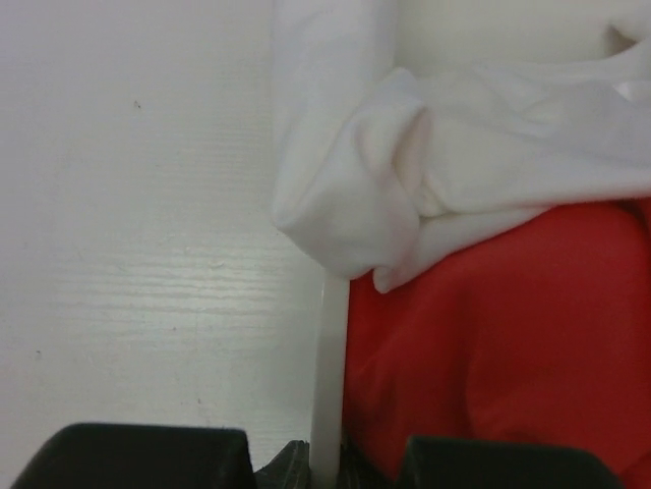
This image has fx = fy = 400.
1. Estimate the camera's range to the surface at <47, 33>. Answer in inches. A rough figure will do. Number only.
6
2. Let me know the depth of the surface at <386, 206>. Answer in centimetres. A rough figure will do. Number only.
14
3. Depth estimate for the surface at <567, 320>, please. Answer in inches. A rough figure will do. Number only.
6
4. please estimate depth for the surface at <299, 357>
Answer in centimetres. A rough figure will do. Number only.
18
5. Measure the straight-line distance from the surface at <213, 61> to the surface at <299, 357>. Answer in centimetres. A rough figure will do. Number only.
13
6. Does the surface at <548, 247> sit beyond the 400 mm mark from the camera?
nope
